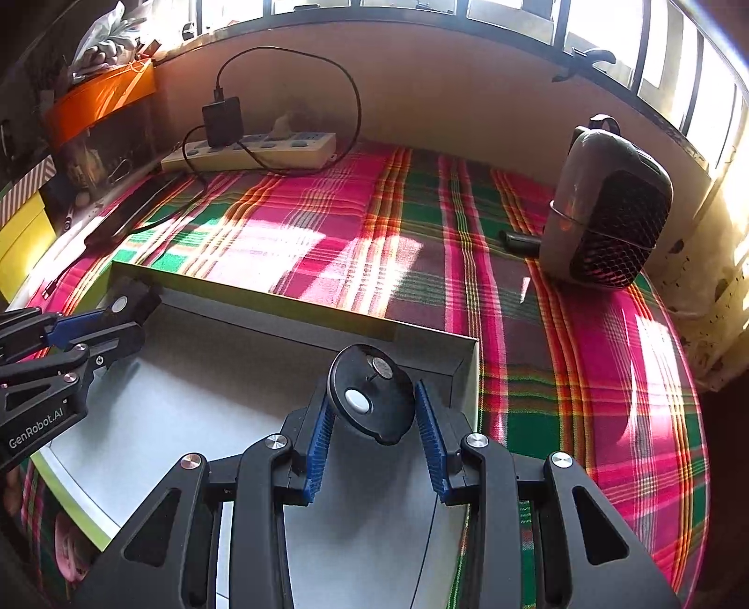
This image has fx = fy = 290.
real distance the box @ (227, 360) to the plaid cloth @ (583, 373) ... 22 centimetres
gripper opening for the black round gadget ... 4 centimetres
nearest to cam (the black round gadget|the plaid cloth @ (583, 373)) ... The black round gadget
